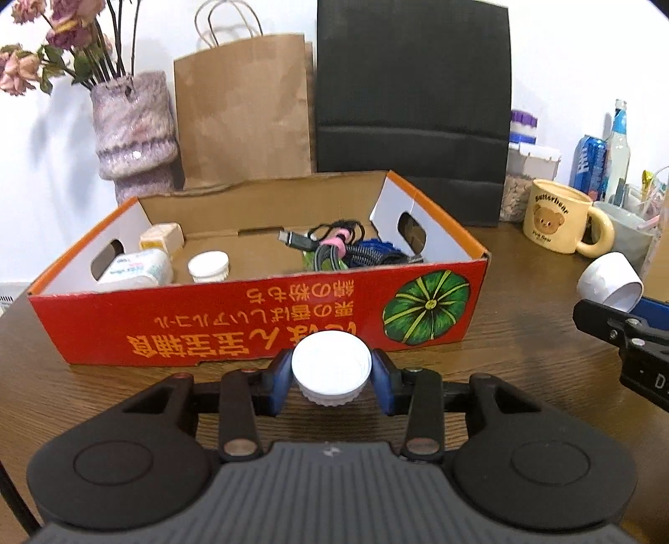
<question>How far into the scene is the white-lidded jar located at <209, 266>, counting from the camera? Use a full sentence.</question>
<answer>The camera's distance to the white-lidded jar located at <209, 266> comes out to 28.1 centimeters.</answer>
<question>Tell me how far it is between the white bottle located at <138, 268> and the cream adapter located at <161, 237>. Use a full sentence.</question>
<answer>The vector from the white bottle located at <138, 268> to the cream adapter located at <161, 237> has a length of 9.6 centimeters.</answer>
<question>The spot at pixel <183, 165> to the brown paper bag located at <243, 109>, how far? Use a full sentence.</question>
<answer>The spot at pixel <183, 165> and the brown paper bag located at <243, 109> sit about 13.4 centimeters from each other.</answer>
